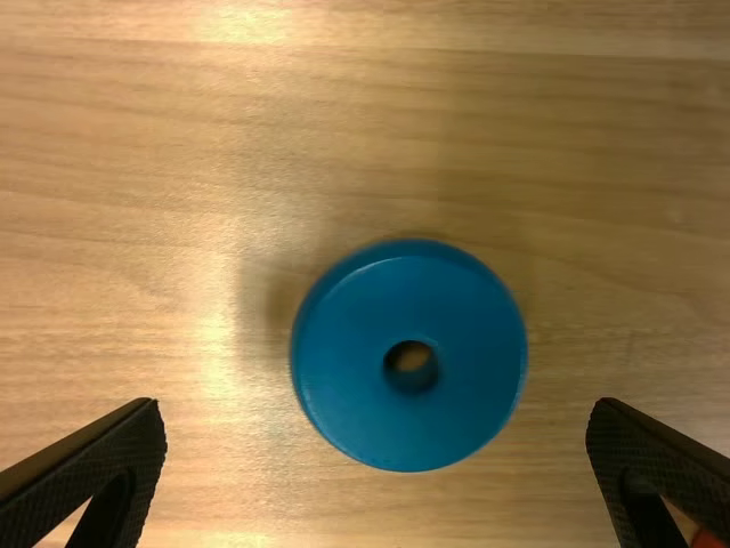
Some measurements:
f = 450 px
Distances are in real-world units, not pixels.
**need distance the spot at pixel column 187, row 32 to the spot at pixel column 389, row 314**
9.4 cm

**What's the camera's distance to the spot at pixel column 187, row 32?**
12.1 cm

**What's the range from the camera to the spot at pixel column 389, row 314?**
11.6 cm

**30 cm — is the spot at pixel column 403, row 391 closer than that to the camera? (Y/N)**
Y

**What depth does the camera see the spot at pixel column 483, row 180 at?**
12.9 cm

